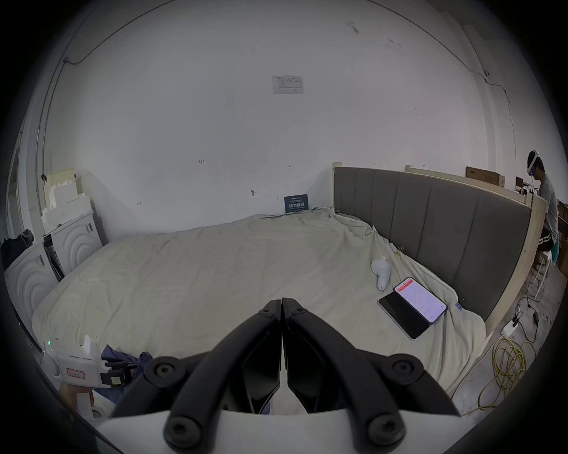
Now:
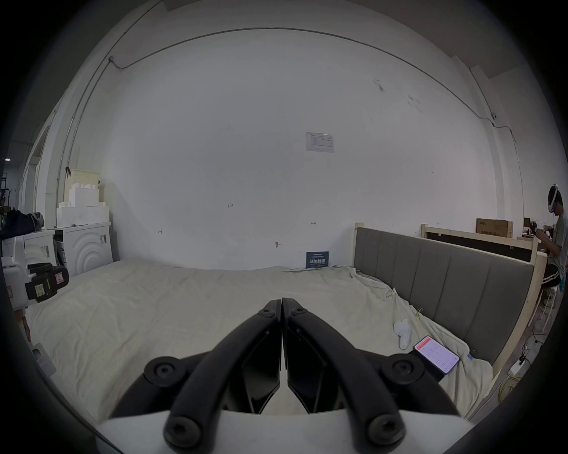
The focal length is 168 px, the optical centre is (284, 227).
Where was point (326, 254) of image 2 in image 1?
[304, 197]
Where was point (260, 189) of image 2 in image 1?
[228, 139]
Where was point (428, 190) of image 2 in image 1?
[411, 131]
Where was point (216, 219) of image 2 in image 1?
[189, 177]
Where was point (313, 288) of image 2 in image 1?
[289, 230]
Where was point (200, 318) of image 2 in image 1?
[177, 274]
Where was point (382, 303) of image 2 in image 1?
[361, 241]
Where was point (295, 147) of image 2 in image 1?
[261, 92]
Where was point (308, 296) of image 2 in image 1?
[284, 238]
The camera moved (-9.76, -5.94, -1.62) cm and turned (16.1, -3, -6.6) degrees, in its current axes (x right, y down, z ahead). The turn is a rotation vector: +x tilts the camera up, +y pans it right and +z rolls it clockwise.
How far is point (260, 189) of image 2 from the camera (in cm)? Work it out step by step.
Same point in image 1: (228, 139)
Lens distortion: too large to triangulate
Depth: about 120.2 cm
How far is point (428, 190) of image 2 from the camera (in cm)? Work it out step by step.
Same point in image 1: (411, 131)
Lens distortion: too large to triangulate
Depth: about 130.2 cm
